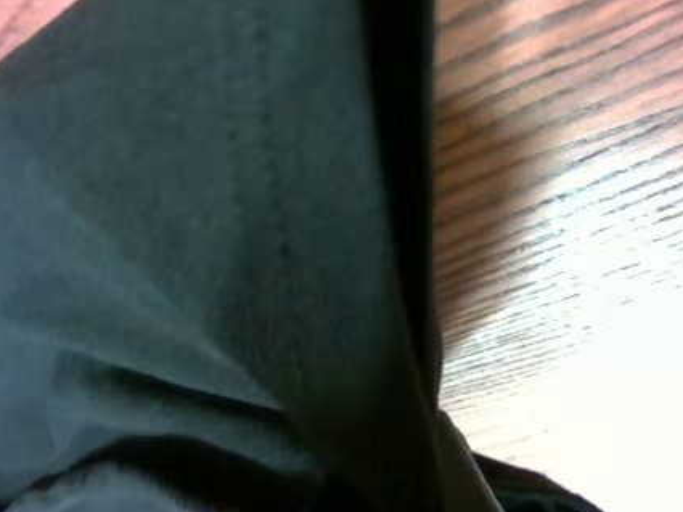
The depth at the point at column 61, row 315 is one hundred eighty-three millimetres.
Between the point at column 187, row 32 and the point at column 61, row 315, the distance is one hundred eight millimetres.
Between the point at column 129, row 117 and the point at column 79, row 270, the object deeper in the scene is the point at column 79, row 270.
The photo places the point at column 212, row 98 at a depth of one hundred thirty-two millimetres.
Along the camera's viewing axis, the point at column 187, row 32 is one hundred twenty-five millimetres out.
The camera is separated from the point at column 34, row 286 by one hundred seventy-nine millimetres.
The range from the camera to the point at column 550, row 376 is one hundred seventy-three millimetres.
